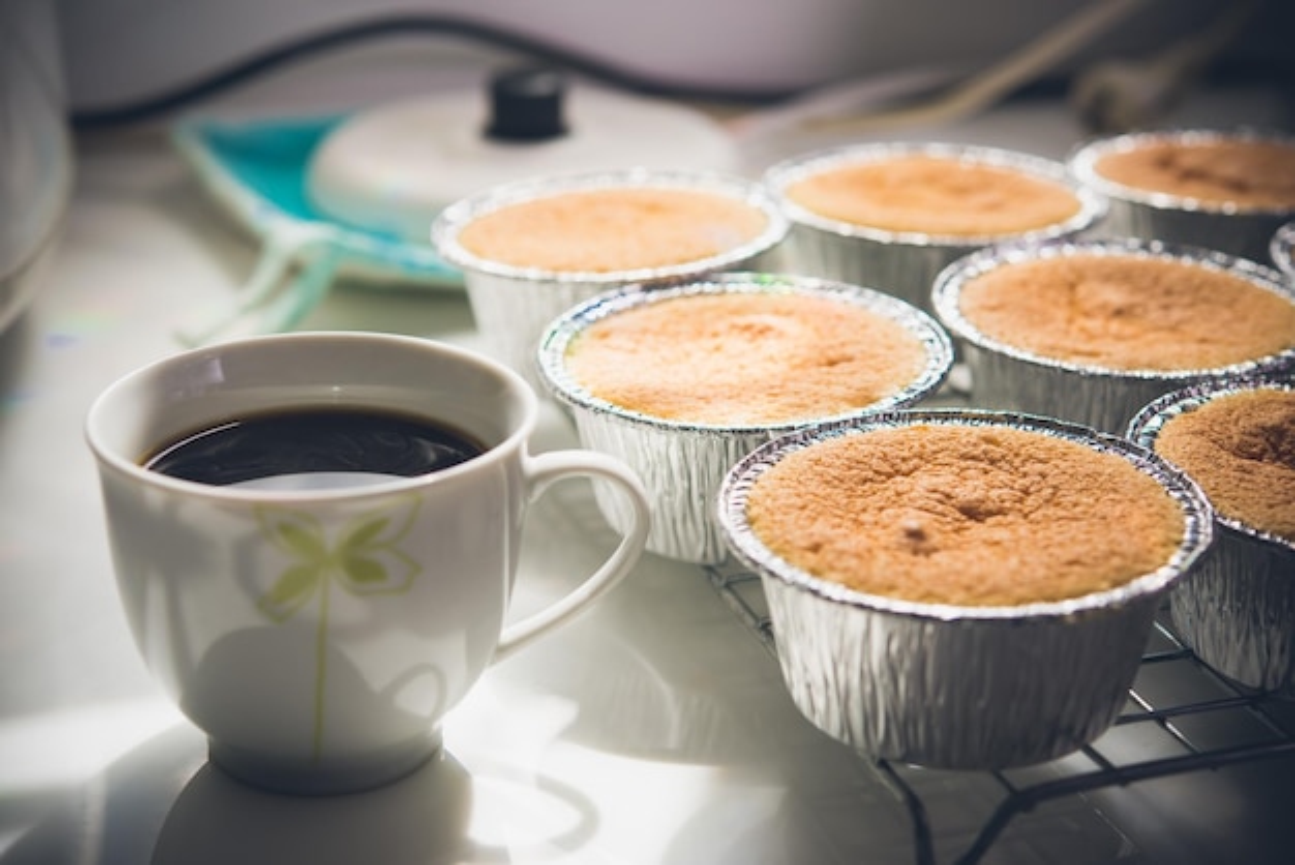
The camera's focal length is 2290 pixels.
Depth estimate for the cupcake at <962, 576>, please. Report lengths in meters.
Roughly 0.408 metres.

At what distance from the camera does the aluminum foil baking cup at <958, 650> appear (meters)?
Roughly 0.399 metres.

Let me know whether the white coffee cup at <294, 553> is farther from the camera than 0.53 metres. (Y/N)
N.

